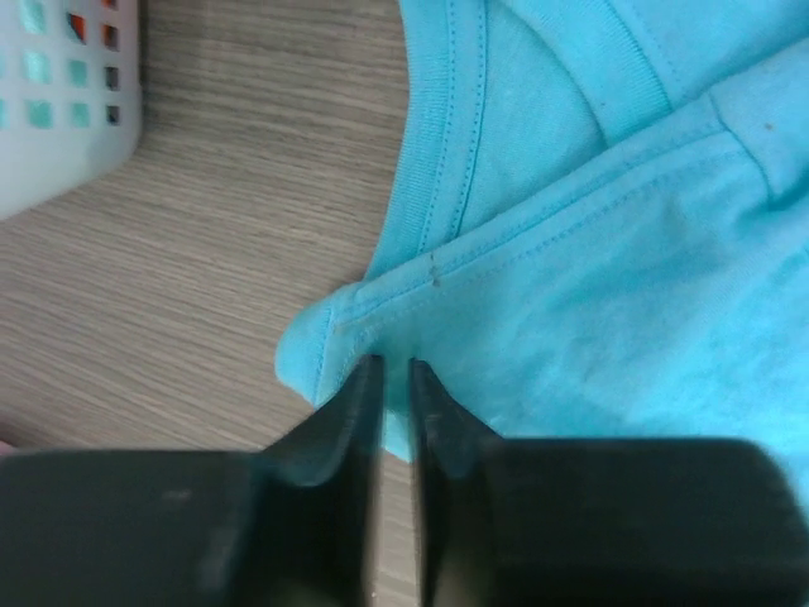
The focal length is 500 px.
To center the gripper on the cloth at <625, 300>, go left or right?
right
